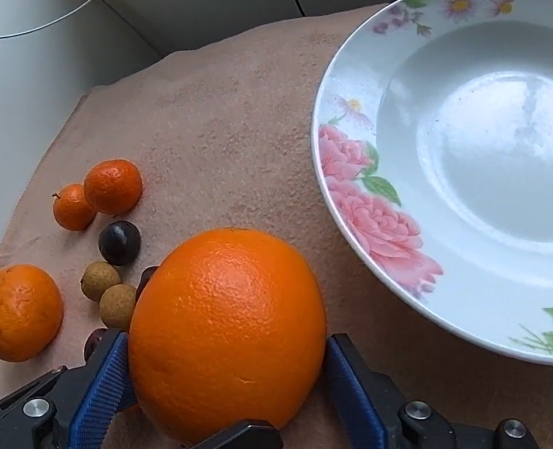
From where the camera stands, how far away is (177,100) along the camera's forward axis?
0.863 ft

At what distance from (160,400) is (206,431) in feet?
0.05

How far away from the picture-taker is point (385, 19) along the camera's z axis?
0.498ft

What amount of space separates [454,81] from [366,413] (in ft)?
0.47

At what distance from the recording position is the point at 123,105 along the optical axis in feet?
1.04

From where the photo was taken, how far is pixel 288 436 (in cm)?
11.4

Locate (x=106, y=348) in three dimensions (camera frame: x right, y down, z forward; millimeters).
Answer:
(-50, 37, 94)

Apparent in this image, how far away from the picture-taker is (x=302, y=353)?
0.10m

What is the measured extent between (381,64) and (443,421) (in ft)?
0.47

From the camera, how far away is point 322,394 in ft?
0.39

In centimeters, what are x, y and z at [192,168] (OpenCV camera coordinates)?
(-5.0, -3.5, 21.4)

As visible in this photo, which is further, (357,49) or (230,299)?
(357,49)

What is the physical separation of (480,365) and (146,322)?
0.11 m

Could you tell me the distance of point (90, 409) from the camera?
7.0 cm

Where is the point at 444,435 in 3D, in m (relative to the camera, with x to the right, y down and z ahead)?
(0.040, 0.046, 0.065)

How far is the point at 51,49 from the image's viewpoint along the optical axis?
35.6 centimetres

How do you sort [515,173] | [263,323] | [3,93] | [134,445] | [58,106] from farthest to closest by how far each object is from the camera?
1. [58,106]
2. [3,93]
3. [134,445]
4. [515,173]
5. [263,323]

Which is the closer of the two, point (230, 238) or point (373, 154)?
point (230, 238)

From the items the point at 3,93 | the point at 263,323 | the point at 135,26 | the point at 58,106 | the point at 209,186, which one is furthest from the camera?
the point at 135,26

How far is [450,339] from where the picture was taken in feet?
0.35

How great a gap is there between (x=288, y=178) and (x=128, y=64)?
0.42 metres

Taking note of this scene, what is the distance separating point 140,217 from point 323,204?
0.12 meters
